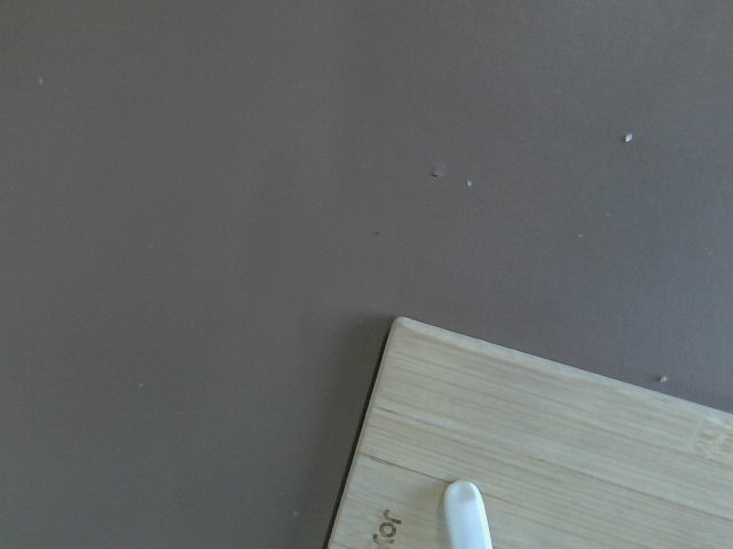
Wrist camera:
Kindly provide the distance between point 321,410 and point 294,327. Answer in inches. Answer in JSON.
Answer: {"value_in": 1.7}
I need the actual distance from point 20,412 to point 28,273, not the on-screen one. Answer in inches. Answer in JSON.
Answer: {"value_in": 2.9}
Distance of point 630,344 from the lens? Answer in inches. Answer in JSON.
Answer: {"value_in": 9.5}
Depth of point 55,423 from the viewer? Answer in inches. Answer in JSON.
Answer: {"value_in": 11.0}
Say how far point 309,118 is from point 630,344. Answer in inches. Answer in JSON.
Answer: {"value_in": 7.2}
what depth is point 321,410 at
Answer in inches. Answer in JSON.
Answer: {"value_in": 10.3}
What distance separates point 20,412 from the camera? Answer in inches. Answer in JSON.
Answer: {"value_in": 11.1}
